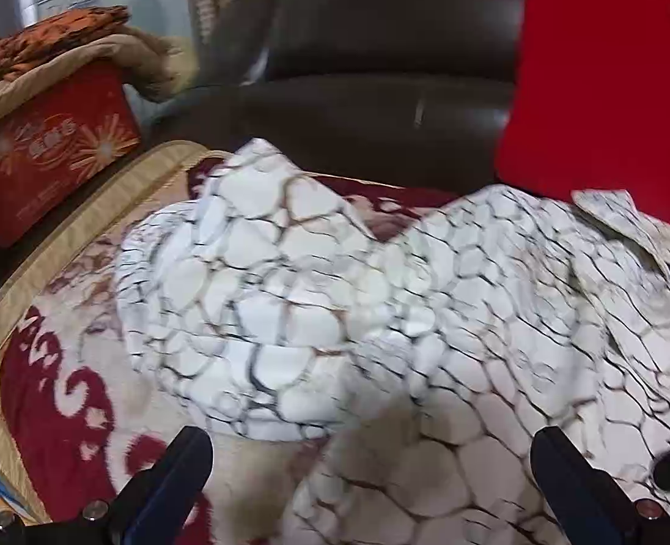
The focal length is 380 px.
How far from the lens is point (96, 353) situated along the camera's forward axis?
0.248m

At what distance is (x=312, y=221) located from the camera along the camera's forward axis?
0.649ft

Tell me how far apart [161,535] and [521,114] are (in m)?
0.431

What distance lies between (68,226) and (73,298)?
0.157 metres

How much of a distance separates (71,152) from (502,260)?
1.843 feet

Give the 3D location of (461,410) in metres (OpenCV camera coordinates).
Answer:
(0.049, 0.052, 0.132)

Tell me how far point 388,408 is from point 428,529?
49mm

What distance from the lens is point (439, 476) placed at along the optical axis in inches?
4.48

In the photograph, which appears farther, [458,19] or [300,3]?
[300,3]

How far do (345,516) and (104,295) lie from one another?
1.042ft

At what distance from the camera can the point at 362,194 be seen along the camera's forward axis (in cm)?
39.9

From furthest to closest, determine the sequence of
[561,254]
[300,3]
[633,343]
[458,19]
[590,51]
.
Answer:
[300,3] > [458,19] > [590,51] > [561,254] > [633,343]

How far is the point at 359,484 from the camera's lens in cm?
11.5

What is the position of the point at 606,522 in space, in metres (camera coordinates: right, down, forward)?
(0.058, 0.052, 0.051)

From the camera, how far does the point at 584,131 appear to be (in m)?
0.308

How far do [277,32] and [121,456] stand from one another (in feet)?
2.256

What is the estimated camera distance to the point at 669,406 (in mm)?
124

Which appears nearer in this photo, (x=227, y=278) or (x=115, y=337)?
(x=227, y=278)

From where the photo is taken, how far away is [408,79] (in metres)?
0.438

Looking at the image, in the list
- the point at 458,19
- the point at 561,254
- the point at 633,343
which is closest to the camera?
the point at 633,343

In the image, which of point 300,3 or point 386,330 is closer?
point 386,330

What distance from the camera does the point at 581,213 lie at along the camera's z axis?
22.8 centimetres

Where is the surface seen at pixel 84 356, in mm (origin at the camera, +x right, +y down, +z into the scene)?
(-205, 59, 249)
